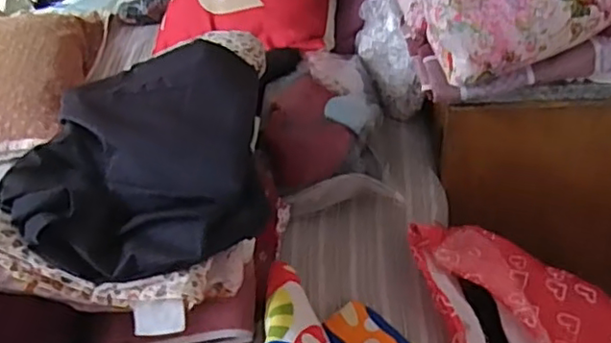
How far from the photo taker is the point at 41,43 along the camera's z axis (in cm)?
107.9

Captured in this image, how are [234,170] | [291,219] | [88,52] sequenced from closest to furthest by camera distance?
[234,170] → [291,219] → [88,52]

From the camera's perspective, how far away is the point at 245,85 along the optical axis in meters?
0.689

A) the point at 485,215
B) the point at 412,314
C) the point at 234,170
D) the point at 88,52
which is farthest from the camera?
the point at 88,52

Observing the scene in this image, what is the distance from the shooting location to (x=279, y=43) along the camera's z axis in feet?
3.355

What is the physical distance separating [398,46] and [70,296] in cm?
58.1

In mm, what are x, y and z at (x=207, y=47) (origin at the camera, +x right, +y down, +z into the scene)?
(-116, -146, 745)

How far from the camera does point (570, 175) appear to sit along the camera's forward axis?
3.001 feet

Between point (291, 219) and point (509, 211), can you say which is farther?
point (509, 211)

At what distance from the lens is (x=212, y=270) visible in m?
0.603

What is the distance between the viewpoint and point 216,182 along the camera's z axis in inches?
23.93

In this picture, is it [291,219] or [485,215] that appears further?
[485,215]

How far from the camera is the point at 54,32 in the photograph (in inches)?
43.74

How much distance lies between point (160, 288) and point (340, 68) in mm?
470

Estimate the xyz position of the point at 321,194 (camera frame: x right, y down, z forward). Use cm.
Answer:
(2.0, 2.9, 82.7)

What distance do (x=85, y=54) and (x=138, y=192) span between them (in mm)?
629

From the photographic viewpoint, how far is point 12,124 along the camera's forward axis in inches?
38.89

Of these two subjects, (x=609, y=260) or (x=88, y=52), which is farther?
(x=88, y=52)

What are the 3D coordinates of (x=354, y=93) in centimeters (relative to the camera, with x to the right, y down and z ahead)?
(6.8, -10.9, 89.0)

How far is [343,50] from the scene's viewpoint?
104.3cm

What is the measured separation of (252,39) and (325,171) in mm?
194

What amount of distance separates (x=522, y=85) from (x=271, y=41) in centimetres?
43.6

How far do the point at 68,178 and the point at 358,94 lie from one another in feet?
1.362
